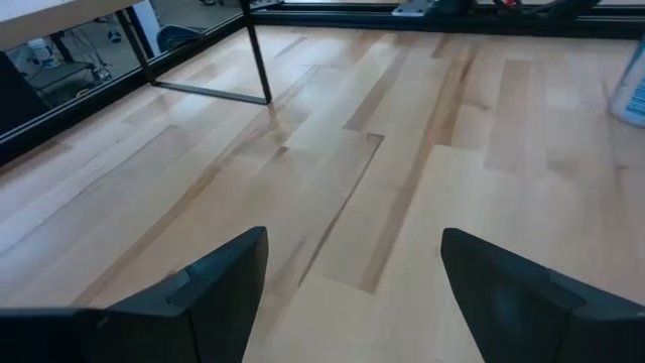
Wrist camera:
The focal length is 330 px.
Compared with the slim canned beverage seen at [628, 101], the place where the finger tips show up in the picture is lower.
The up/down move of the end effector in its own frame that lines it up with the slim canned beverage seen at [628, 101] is 2.9 centimeters up.
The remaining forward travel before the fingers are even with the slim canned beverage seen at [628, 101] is 18.3 centimeters.
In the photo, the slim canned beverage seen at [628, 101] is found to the right of the gripper.
